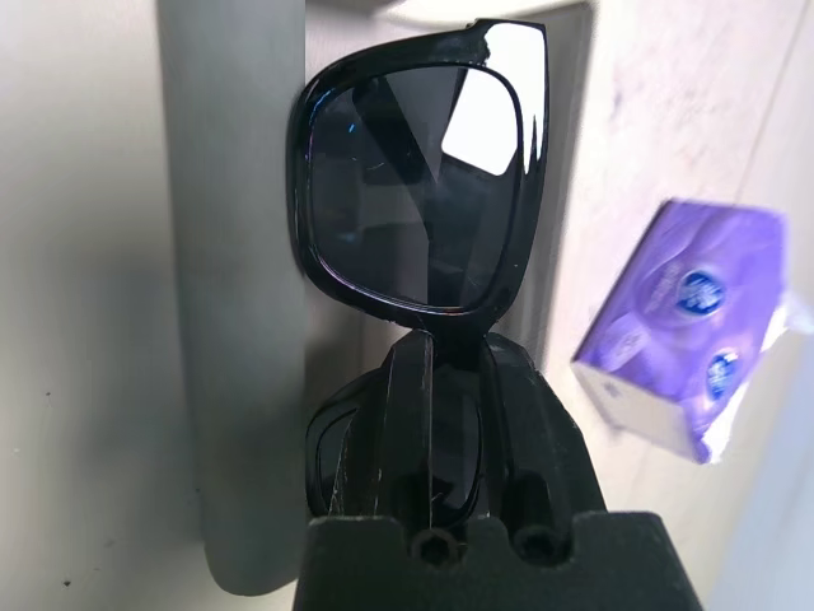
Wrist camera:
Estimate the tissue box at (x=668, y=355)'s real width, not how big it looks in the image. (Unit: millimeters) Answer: 80 mm.
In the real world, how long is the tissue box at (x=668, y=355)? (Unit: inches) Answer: 5.4 in.
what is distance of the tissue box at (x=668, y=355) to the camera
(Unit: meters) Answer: 0.249 m.
